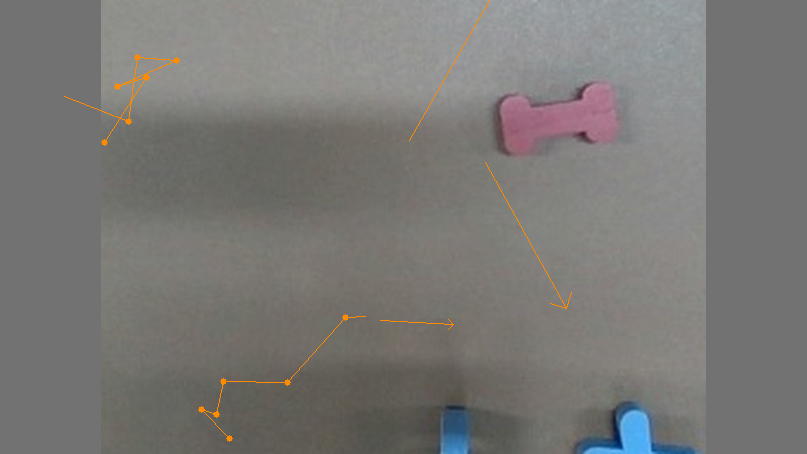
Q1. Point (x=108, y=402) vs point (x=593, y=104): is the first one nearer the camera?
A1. no

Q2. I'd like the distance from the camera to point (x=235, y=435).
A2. around 26.8 cm

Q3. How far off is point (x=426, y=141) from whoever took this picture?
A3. around 24.5 cm

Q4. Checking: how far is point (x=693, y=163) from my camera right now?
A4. around 24.0 cm

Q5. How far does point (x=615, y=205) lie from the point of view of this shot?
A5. around 24.4 cm

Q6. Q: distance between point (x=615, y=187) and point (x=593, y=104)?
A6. around 2.6 cm

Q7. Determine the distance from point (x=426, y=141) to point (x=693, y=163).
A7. around 7.7 cm

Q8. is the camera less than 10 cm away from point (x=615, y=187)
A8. no

